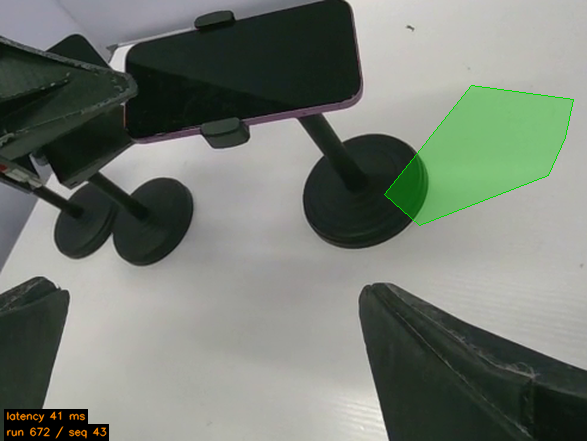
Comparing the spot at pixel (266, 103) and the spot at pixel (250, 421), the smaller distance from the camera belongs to the spot at pixel (266, 103).
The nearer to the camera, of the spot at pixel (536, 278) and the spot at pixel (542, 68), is the spot at pixel (536, 278).
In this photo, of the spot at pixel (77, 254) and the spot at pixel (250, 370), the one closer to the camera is the spot at pixel (250, 370).
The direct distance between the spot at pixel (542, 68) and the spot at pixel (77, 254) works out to 53.6 centimeters.
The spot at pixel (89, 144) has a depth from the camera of 32.1 centimeters.
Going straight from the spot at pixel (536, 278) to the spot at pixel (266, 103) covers 22.8 centimeters.
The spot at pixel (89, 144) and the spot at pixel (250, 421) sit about 25.8 centimeters from each other.
